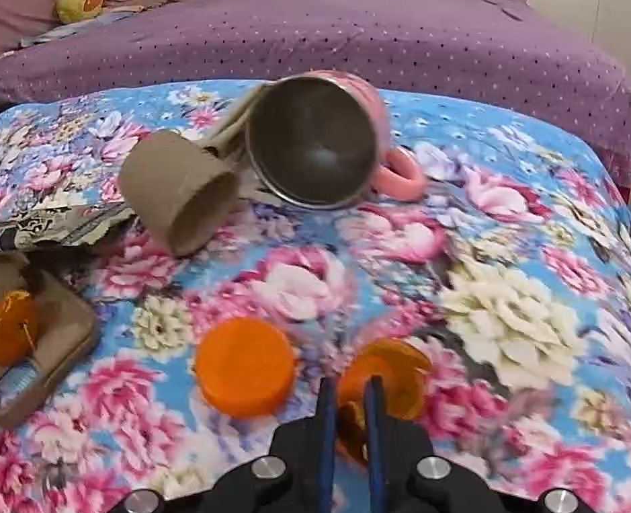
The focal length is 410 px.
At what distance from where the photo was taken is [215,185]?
0.650 ft

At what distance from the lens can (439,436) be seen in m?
0.13

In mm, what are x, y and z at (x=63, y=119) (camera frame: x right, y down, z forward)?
(-285, -157, 386)

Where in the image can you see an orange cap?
(388, 377)

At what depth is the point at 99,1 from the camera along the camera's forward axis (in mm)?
1521

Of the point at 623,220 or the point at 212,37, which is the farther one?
the point at 212,37

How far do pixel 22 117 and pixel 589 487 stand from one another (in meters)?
0.64

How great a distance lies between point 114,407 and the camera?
0.477ft

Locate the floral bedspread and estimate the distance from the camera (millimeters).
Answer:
[515, 310], 166 millimeters

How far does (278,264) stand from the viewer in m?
0.20

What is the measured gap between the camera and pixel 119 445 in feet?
0.44

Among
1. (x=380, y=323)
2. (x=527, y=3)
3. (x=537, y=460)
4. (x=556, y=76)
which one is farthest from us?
(x=527, y=3)

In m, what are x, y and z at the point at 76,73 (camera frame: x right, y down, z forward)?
(-0.705, -0.538, 0.980)

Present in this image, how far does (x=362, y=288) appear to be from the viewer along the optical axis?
18.8 cm

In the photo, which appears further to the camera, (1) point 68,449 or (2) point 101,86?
(2) point 101,86

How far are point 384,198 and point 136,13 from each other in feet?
6.26

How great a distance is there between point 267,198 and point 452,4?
1.38 metres

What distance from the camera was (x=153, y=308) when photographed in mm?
187

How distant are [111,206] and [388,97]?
0.792 feet
